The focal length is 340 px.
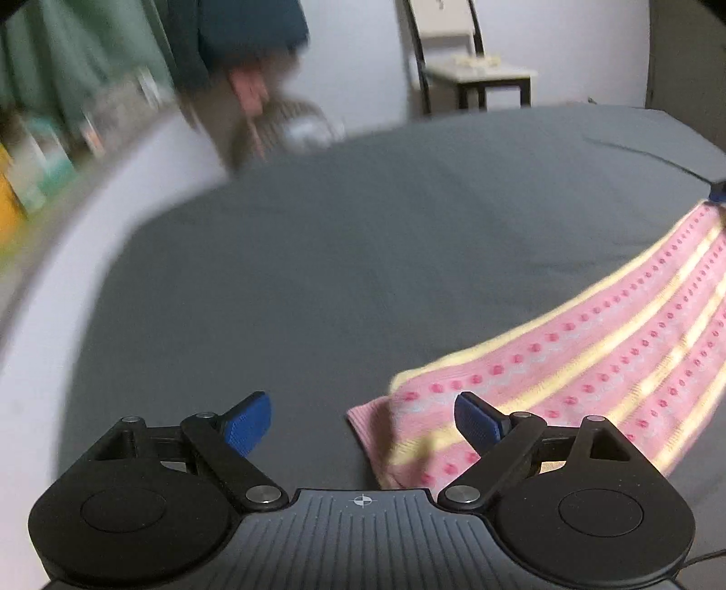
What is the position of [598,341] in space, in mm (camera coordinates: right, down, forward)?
(189, 21, 216)

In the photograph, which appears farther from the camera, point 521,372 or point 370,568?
point 521,372

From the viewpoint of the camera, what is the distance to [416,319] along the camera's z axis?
0.908ft

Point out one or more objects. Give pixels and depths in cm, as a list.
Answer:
- chair (458, 55): 130.2 cm
- grey sheet (340, 272): 32.8 cm

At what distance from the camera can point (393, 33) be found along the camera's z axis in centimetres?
121.0

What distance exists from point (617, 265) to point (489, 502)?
12.84 inches

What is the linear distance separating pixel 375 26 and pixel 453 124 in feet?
3.941

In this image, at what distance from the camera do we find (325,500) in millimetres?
60

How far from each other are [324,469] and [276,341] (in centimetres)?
12.3

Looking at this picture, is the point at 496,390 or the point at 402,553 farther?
the point at 496,390

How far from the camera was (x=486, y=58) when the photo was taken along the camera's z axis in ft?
3.881

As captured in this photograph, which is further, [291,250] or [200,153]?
[200,153]

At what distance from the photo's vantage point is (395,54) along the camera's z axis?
1293mm

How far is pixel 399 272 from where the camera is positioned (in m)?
0.315

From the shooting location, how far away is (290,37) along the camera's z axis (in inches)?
36.98

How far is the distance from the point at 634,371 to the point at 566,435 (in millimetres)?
188

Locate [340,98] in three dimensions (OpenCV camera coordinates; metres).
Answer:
(-0.077, -1.062, 1.429)

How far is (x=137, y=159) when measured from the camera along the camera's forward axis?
2.551ft
